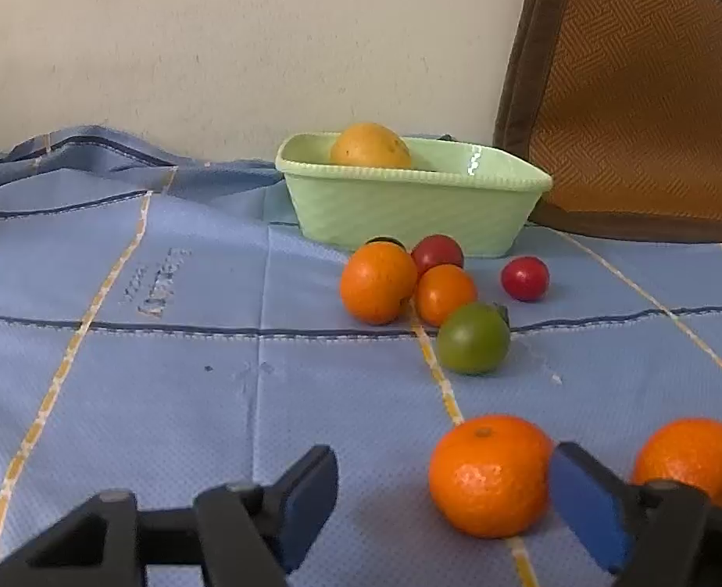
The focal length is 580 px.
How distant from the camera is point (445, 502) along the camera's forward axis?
0.161 meters

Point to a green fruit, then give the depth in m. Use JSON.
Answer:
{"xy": [473, 338], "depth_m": 0.231}

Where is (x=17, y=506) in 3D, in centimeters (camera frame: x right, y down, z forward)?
(-11.2, 6.4, 15.3)

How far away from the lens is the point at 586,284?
0.341 m

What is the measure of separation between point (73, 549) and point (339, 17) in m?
0.469

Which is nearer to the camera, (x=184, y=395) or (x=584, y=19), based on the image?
(x=184, y=395)

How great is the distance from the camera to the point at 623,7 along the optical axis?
1.539 feet

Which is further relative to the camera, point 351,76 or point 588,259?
point 351,76

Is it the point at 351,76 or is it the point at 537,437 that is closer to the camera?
the point at 537,437

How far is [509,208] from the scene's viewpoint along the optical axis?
1.132 feet

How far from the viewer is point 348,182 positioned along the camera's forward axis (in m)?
0.329

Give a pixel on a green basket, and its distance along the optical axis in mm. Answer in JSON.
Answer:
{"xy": [413, 212], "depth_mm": 341}

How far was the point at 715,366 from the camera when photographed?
10.22 inches

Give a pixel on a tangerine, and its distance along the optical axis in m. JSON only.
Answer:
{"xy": [489, 475], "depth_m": 0.155}

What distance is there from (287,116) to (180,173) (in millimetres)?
107

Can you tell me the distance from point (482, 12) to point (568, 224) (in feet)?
0.696

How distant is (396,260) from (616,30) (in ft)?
1.285

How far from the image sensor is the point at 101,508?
0.294 ft

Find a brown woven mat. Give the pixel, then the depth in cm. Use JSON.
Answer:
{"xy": [648, 91], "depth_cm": 52.3}

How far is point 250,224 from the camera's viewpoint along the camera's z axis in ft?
1.193

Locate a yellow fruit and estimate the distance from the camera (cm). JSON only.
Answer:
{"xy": [370, 147], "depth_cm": 42.5}

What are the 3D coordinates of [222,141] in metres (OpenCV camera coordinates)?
(-0.124, -0.132, 0.491)
